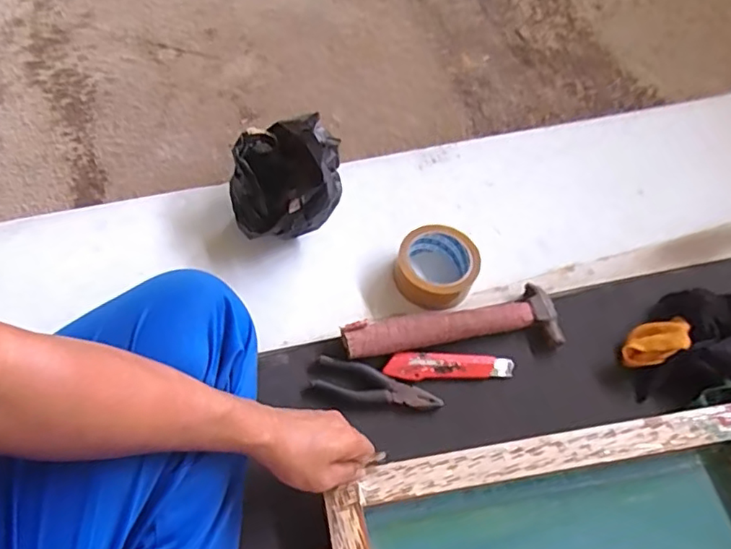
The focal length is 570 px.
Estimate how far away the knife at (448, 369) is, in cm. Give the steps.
Opposite edges: (383, 367), (514, 366)
Physical size across the view ≈ 15.7 cm
Size in the image = √((514 - 383)² + (367 - 366)²) = 131 px
Depth = focal length · physical size / size in the image = 570 · 15.7 / 131 = 68.3 cm
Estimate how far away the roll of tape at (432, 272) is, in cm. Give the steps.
Opposite edges: (393, 267), (480, 267)
Physical size across the view ≈ 11.2 cm
Size in the image = 480 - 393 = 87 px
Depth = focal length · physical size / size in the image = 570 · 11.2 / 87 = 73.4 cm
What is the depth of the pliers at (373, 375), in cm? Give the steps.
Opposite edges: (318, 364), (444, 402)
Physical size across the view ≈ 15.4 cm
Size in the image = √((444 - 318)² + (402 - 364)²) = 132 px
Depth = focal length · physical size / size in the image = 570 · 15.4 / 132 = 66.5 cm
